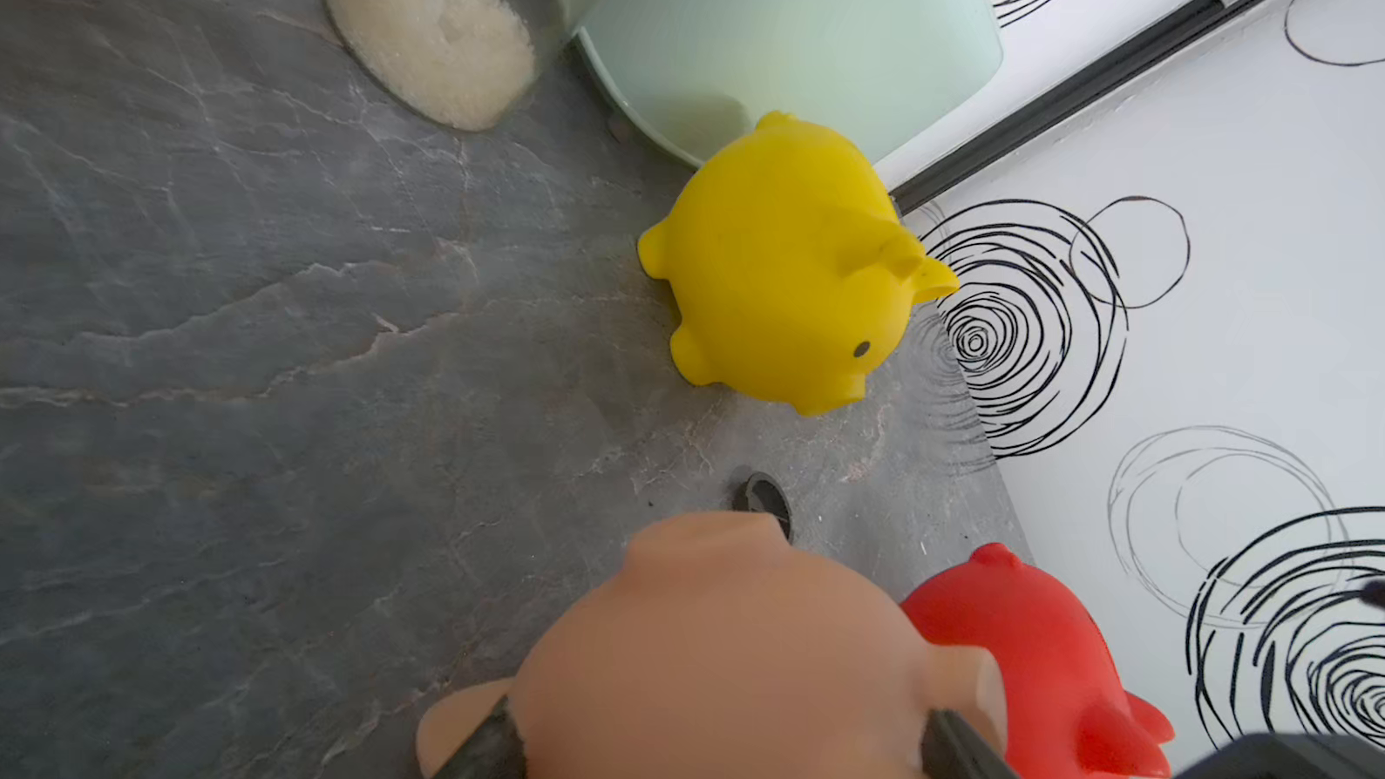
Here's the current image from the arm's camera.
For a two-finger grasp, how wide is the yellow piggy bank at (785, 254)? 0.107 meters
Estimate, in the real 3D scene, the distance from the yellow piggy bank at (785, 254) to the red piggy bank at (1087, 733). 0.222 meters
